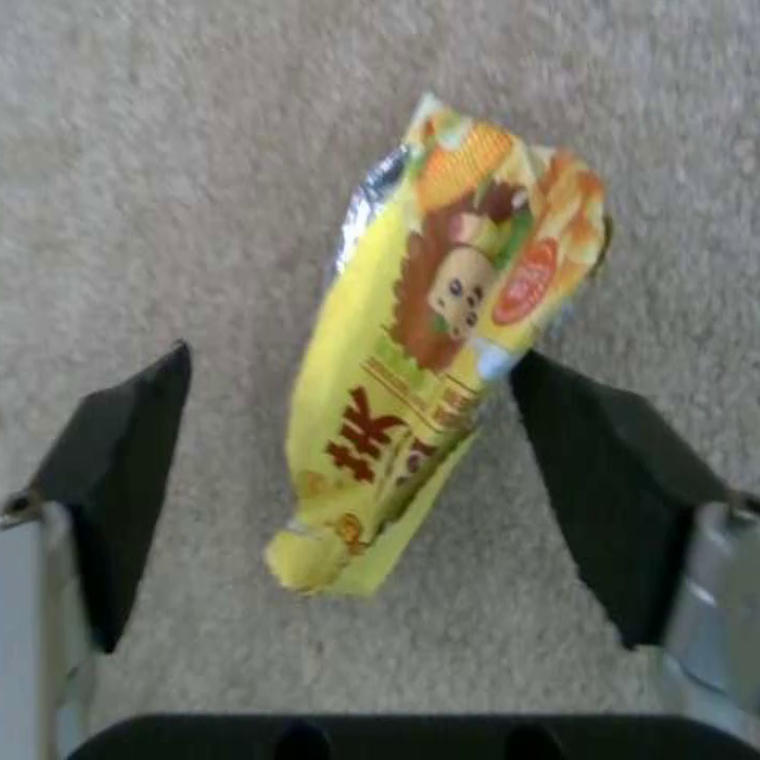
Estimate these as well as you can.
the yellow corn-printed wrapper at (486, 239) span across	4cm
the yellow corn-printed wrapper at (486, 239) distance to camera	12cm
